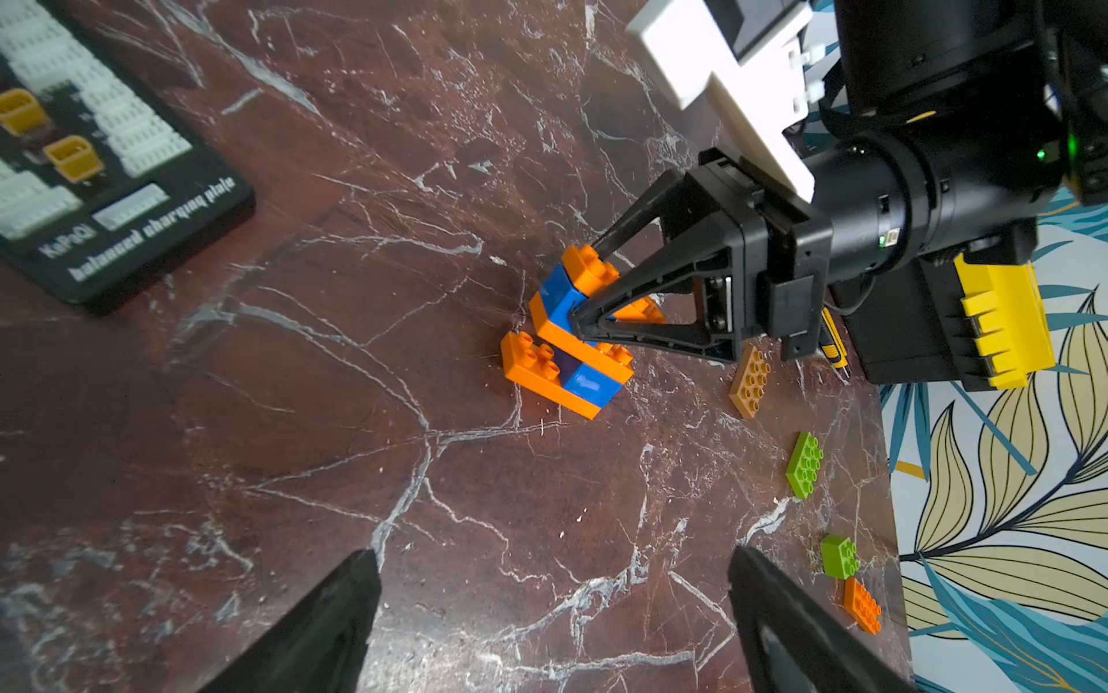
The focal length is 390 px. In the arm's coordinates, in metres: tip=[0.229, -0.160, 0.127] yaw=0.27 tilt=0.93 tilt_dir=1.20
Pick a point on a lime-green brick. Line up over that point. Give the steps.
Lime-green brick: pixel (802, 470)
Spot straight below the gripper: (400, 506)
Offset right in the picture ≈ 0.402 m
Offset up in the picture ≈ 0.000 m
Picture right, in the arm's axes = (cos(yaw), sin(yaw)) = (cos(0.27), sin(0.27)) = (0.964, 0.267)
Picture up, in the arm's axes = (-sin(yaw), cos(yaw)) = (-0.267, 0.964)
Move = offset right * picture right + offset up * picture up = 0.402 * (0.964, 0.267) + 0.000 * (-0.267, 0.964) = (0.388, 0.107) m
Target = tip + move = (0.229, -0.160) + (0.388, 0.107) = (0.617, -0.053) m
Distance to move = sqrt(0.388^2 + 0.107^2) = 0.402 m
Already lined up (within 0.02 m)? 0.402 >= 0.02, so no
